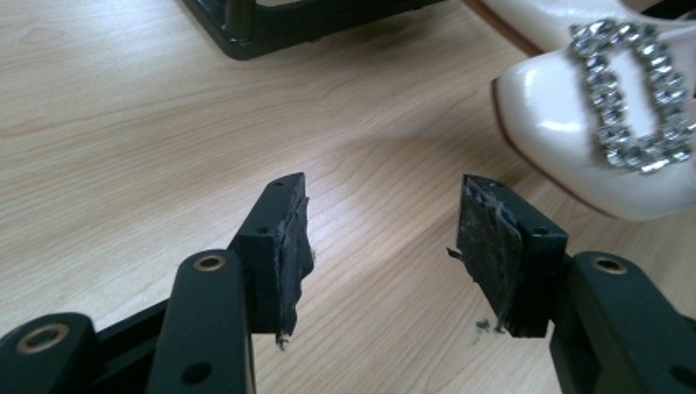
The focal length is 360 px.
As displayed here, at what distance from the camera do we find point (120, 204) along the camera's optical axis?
0.17 m

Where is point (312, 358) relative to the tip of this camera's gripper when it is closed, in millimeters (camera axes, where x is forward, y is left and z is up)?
(56, 27, -70)

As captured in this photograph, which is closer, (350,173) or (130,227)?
(130,227)

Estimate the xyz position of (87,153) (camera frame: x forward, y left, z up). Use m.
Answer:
(0.179, 0.132, 0.022)

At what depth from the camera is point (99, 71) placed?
202 millimetres

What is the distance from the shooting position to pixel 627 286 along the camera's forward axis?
63 mm

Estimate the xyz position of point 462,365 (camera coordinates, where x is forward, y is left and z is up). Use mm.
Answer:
(192, -62, -91)

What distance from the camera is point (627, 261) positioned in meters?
0.07

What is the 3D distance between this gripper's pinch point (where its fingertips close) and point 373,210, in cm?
10.6

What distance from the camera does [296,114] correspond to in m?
0.23

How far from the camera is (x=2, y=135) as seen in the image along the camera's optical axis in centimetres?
17.0

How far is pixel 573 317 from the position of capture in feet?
0.23

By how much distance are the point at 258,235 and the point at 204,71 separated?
19.0 centimetres

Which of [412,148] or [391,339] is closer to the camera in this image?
[391,339]

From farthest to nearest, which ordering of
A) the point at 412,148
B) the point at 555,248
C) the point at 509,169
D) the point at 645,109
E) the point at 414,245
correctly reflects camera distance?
the point at 509,169
the point at 412,148
the point at 414,245
the point at 645,109
the point at 555,248

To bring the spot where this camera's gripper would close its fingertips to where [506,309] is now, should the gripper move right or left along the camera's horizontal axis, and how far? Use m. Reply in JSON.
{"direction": "right", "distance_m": 0.027}

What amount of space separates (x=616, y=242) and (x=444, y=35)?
231 millimetres

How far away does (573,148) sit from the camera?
14.9 cm

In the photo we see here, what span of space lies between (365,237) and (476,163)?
0.12 meters

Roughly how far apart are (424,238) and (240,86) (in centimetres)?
15.3

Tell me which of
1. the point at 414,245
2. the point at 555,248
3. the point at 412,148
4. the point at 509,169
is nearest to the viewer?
the point at 555,248

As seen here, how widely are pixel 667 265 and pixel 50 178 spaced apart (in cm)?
42.3

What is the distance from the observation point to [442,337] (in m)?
0.20

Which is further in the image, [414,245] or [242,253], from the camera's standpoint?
[414,245]

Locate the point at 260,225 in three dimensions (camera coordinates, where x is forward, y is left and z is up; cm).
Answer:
(7.8, 1.9, -0.6)

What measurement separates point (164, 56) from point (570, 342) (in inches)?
9.78

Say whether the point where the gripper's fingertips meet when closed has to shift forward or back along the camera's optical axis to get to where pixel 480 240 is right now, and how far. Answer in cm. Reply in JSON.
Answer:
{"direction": "back", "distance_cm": 1.9}
